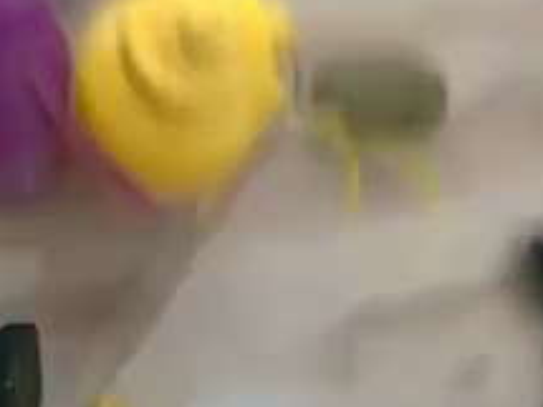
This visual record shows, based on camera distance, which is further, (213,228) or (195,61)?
(213,228)

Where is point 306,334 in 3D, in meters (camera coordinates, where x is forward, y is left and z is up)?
(0.437, -0.018, -0.070)

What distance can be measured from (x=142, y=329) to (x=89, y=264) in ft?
0.142

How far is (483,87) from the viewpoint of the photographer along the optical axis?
47.5cm

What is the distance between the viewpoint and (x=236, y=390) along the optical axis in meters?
0.426

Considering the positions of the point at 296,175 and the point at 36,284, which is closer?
the point at 36,284

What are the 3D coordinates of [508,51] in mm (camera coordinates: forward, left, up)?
(481, -138, 88)

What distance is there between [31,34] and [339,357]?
257mm

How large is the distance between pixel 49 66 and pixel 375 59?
0.193 metres

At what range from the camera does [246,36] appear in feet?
0.803

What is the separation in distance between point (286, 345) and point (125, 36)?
229 millimetres

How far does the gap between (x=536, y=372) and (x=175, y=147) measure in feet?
0.918

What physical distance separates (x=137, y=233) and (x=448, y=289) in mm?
174

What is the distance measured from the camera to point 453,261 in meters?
0.460

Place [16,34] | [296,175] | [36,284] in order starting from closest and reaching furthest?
[16,34]
[36,284]
[296,175]

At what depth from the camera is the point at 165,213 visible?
0.425 m

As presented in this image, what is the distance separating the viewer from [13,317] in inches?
15.87

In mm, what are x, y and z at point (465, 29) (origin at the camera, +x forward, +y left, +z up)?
(475, -112, 100)

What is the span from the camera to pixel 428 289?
0.455m

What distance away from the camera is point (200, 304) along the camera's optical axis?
42.6 cm

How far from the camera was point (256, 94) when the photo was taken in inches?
10.17

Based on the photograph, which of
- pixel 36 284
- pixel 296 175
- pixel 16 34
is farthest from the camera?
pixel 296 175
